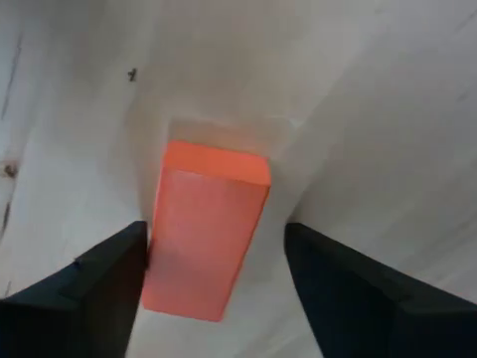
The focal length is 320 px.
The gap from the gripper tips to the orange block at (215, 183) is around 3.6 cm.
